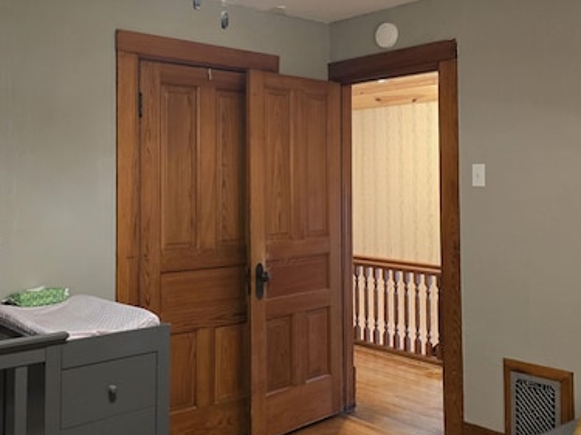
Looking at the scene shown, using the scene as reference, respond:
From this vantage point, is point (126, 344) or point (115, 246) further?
point (115, 246)

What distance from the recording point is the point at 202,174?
3.33 metres

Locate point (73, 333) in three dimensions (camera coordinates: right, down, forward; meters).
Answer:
(-0.74, 0.39, 2.14)

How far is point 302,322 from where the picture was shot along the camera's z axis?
366 centimetres

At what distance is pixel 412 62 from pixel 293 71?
71 centimetres

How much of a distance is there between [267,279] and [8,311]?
4.51 ft

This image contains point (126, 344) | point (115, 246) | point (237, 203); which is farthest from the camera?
point (237, 203)

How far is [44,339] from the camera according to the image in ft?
6.66

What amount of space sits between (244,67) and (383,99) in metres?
2.49

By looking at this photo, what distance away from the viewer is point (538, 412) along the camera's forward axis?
2964 mm

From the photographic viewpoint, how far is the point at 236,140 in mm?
3470

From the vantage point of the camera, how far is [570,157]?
2806 millimetres

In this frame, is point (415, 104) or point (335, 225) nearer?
point (335, 225)

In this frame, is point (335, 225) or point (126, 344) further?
point (335, 225)

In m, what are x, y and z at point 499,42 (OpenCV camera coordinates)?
(1.02, -0.86, 3.03)

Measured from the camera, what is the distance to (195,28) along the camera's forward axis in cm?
321

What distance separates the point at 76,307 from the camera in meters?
2.53

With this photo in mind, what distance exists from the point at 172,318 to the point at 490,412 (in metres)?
1.64

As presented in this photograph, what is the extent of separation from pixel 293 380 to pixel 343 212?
40.6 inches

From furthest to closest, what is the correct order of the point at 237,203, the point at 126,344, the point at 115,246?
the point at 237,203
the point at 115,246
the point at 126,344

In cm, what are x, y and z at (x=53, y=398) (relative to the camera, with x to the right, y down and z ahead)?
(-78, 59, 210)

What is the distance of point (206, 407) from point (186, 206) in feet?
3.50

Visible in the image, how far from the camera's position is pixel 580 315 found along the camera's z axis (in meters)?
2.81
